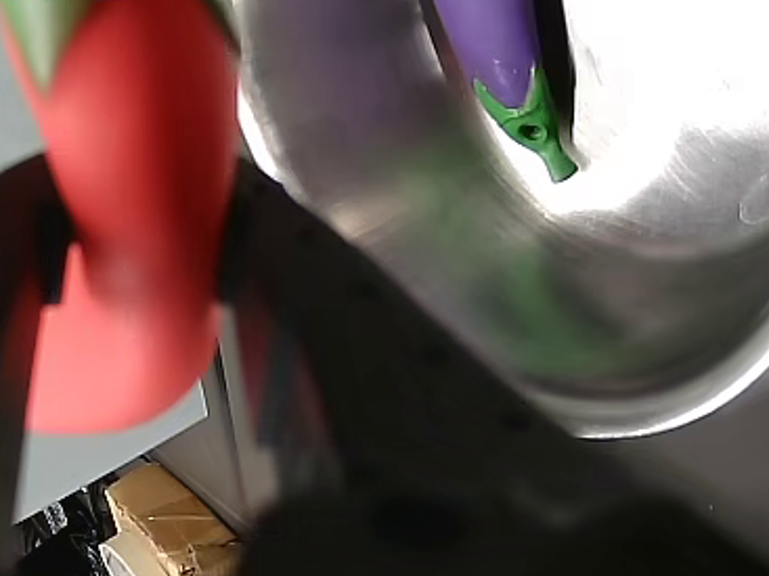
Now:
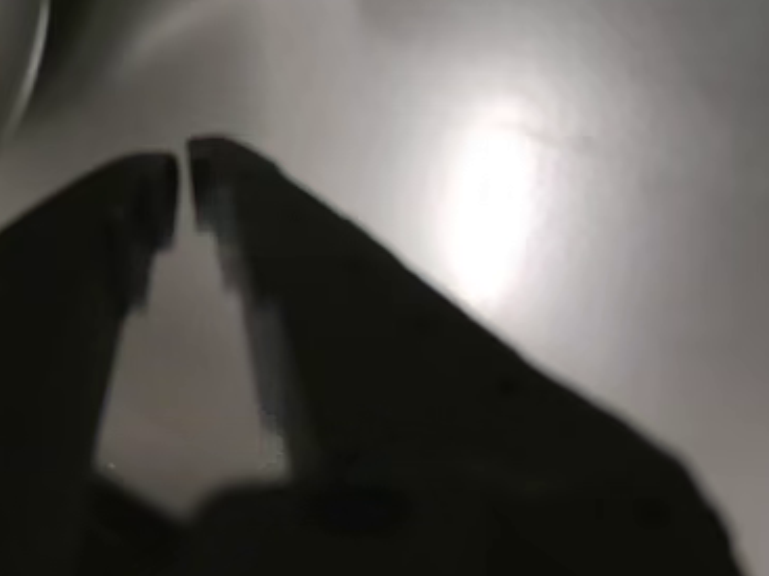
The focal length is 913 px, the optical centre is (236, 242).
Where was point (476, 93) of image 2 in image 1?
out of view
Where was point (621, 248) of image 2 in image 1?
out of view
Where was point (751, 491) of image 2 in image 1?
out of view
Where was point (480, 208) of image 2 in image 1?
out of view
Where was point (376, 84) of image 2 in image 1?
out of view
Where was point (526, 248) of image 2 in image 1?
out of view
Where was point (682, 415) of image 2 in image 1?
out of view
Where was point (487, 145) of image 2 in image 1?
out of view
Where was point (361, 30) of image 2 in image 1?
out of view
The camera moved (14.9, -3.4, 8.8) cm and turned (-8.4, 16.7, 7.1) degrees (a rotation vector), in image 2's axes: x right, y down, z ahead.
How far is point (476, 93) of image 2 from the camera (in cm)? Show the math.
In image 1: out of view, so can't triangulate
Depth ≈ 14.4 cm
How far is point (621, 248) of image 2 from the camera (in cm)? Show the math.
In image 1: out of view, so can't triangulate
Depth ≈ 14.4 cm
